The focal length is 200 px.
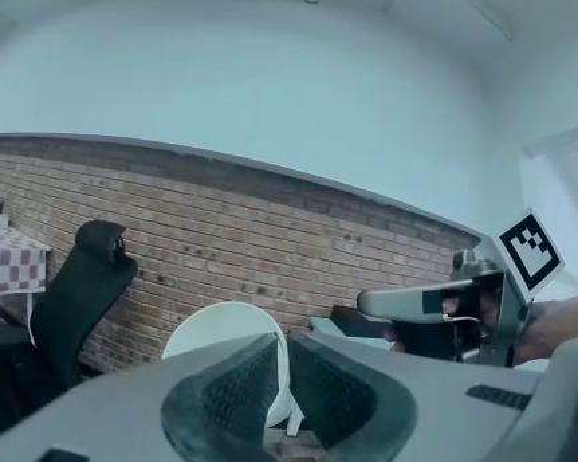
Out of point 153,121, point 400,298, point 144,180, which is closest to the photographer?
point 400,298

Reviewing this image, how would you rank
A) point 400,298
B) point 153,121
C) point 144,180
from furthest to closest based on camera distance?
point 144,180 → point 153,121 → point 400,298

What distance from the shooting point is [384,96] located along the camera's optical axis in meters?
1.004

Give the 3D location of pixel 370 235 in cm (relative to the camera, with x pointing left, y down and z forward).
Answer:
(-45.3, 2.5, 108.3)

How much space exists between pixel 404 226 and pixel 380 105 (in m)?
0.712

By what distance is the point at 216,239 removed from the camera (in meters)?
0.955

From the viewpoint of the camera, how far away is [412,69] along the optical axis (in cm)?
106.9

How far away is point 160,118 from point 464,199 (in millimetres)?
1789

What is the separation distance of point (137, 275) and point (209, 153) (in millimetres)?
722

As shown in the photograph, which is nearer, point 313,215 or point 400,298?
point 400,298

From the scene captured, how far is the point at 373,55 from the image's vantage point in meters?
1.021

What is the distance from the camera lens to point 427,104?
3.477 ft

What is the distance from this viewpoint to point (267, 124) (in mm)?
885

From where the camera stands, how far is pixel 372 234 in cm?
108.5

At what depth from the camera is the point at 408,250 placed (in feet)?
3.670

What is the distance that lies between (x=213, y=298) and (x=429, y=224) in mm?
1342

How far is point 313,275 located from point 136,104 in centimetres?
128.9

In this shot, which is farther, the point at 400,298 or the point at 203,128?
the point at 203,128

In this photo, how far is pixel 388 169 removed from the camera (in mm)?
971

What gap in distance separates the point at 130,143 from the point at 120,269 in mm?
654

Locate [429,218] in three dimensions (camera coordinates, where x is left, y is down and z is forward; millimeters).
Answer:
(-902, -83, 1159)

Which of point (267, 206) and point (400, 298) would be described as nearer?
point (400, 298)

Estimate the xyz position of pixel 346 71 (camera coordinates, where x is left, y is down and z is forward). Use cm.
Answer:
(-33.9, -91.4, 97.5)
